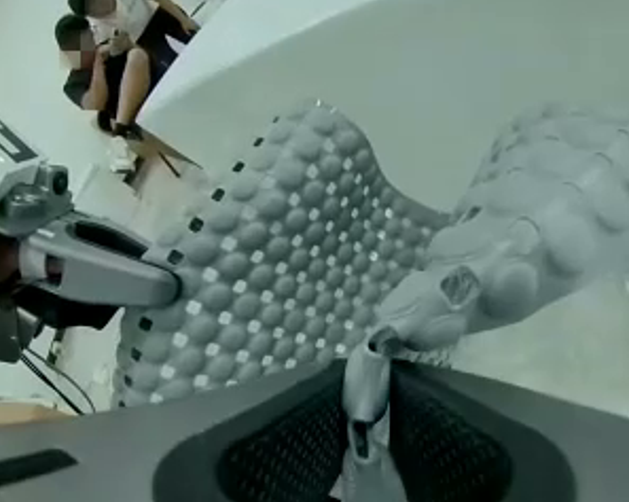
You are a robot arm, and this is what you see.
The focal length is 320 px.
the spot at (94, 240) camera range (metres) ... 0.26
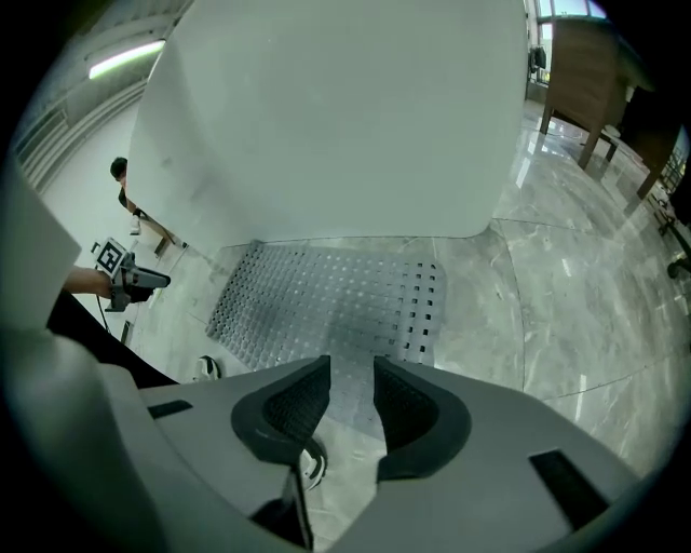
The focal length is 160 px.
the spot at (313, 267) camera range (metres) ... 0.41
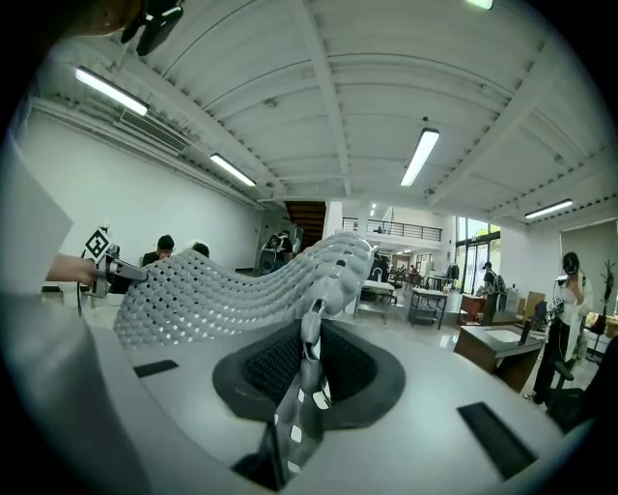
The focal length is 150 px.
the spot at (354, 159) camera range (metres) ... 2.31
